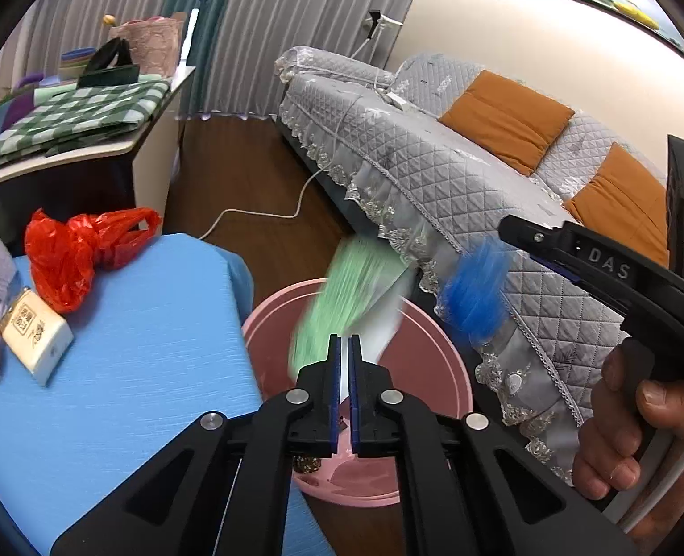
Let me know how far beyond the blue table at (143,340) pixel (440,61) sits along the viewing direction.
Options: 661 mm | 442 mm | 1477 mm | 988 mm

988 mm

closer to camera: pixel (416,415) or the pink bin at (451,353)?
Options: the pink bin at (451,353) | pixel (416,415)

pixel (416,415)

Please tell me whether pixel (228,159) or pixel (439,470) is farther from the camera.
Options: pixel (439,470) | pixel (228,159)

pixel (228,159)

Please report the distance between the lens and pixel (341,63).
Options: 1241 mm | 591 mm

1241 mm

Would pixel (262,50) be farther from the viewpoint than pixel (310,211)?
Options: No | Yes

Yes

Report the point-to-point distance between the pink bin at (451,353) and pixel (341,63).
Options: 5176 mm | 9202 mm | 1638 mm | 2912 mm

1638 mm

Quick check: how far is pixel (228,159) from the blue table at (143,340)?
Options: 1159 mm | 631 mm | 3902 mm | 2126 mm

1159 mm

